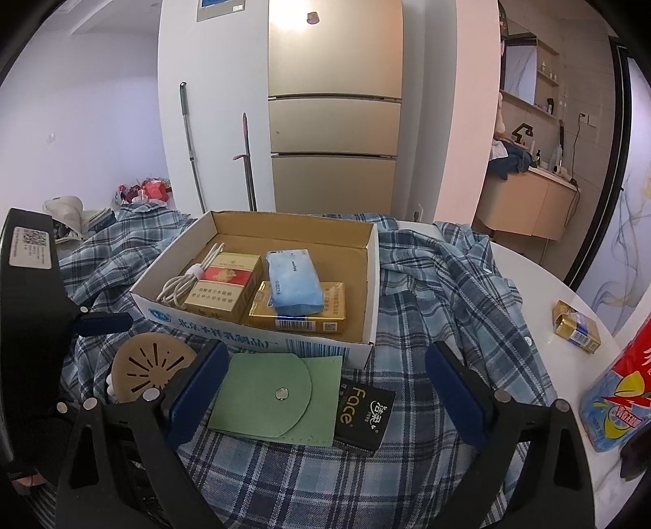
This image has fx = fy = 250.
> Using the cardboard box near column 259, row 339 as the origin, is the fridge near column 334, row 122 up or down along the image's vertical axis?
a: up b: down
a
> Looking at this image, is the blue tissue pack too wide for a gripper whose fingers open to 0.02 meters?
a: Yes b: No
a
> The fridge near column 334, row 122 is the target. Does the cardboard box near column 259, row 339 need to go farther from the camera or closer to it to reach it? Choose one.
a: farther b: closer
a
